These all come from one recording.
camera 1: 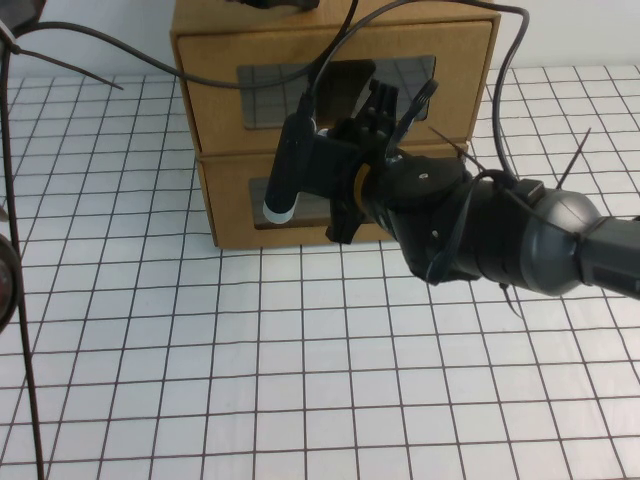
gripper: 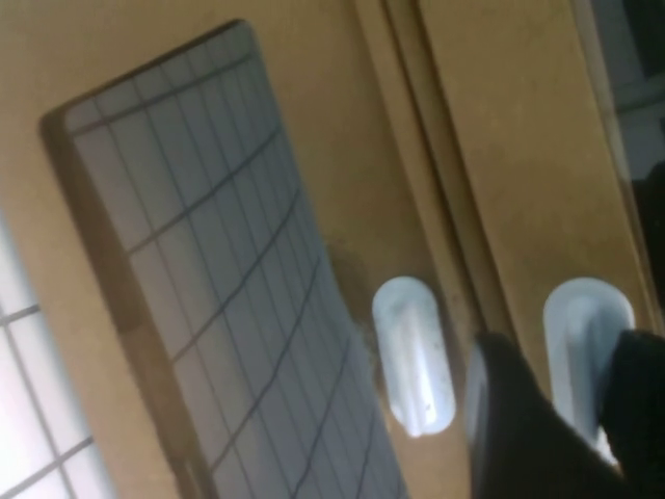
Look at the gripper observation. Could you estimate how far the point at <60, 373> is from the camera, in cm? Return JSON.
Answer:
{"answer_cm": 22.0}
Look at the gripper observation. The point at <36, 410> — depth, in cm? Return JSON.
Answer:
{"answer_cm": 21.1}
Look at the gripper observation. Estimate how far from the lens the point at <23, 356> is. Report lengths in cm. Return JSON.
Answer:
{"answer_cm": 21.1}
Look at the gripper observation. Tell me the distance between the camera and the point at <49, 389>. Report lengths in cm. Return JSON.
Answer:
{"answer_cm": 21.6}
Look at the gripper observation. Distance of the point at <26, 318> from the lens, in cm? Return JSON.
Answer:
{"answer_cm": 21.4}
